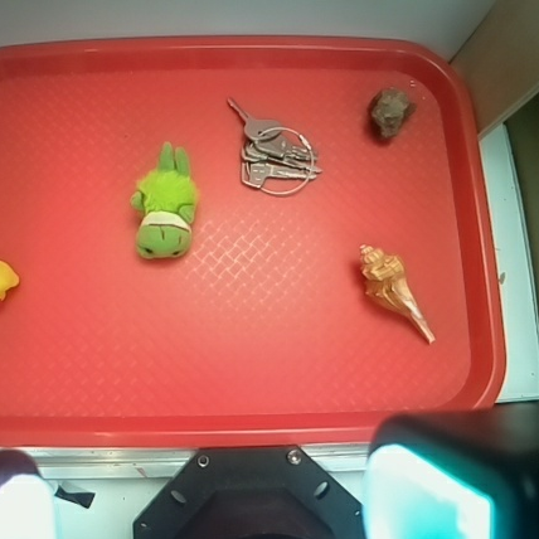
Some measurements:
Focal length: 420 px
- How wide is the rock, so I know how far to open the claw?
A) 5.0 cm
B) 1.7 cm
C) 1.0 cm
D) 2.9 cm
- D
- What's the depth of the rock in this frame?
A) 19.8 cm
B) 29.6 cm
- B
